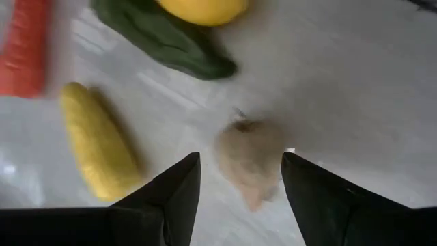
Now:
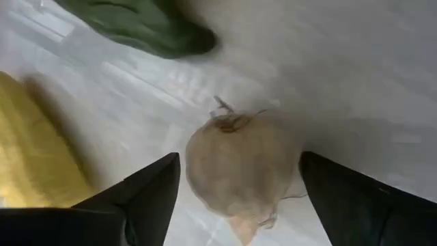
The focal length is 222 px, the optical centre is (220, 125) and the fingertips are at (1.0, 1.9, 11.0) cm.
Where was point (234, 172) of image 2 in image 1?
[247, 159]
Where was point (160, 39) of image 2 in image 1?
[198, 66]
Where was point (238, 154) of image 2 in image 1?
[251, 146]
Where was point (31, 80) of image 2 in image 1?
[95, 89]
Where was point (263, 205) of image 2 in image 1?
[266, 178]
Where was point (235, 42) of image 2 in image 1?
[250, 68]
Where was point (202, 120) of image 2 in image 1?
[224, 123]
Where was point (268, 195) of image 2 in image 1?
[270, 172]
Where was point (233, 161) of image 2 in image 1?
[247, 151]
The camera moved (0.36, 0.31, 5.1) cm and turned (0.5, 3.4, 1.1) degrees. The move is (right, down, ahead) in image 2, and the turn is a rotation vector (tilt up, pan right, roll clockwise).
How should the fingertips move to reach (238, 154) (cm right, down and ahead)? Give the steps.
Match in image 1: (251, 146)
Lens distortion: small
Without the rotation = (251, 146) rotated by (-0.5, -3.4, -1.1) degrees = (238, 147)
Disparity in y = 147 - 154 = -7 px, too small to triangulate
Estimated depth: about 10.7 cm
Right of the camera = (x - centre x) * depth / focal length = (238 - 220) * 10.7 / 222 = 0.9 cm
Down from the camera = (y - centre y) * depth / focal length = (154 - 125) * 10.7 / 222 = 1.4 cm
From the fingertips = (right, down, depth) - fingertips = (0.9, 1.4, 10.7) - (1.0, 1.9, 11.0) = (-0.1, -0.5, -0.3) cm
Between the fingers? yes
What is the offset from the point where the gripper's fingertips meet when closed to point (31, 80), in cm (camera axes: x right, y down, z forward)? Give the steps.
Match in image 1: (95, 89)
Lens distortion: small
Without the rotation = (95, 89) rotated by (-0.5, -3.4, -1.1) degrees = (77, 92)
Disparity in x = 77 - 31 = 46 px
Pixels from centre = 77 - 220 = -143 px
Depth = (focal length * move right - pixels from centre * move ahead) / disparity = (222 * 0.36 - (-143) * 5.1) / 46 = (79.92 - (-729.3)) / 46 = 809.22 / 46 = 17.6 cm
Right of the camera: about -15.2 cm
Down from the camera: about -3.6 cm
From the fingertips = (right, down, depth) - fingertips = (-15.2, -3.6, 17.6) - (1.0, 1.9, 11.0) = (-16.2, -5.5, 6.6) cm
Between the fingers? no
